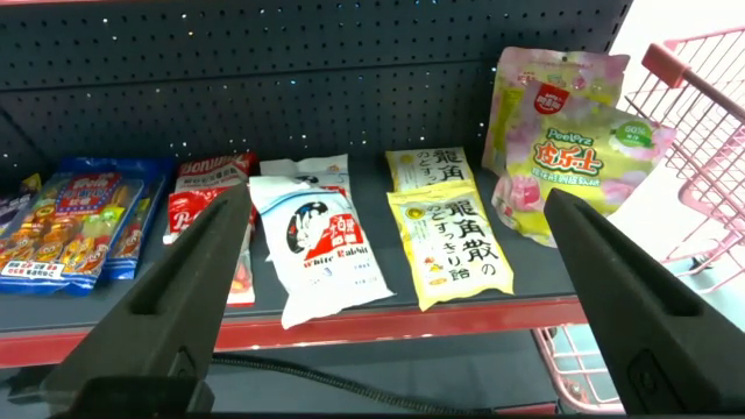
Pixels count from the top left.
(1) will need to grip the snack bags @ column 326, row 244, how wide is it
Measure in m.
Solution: It measures about 0.118 m.
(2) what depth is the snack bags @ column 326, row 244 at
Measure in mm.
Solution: Depth: 456 mm.
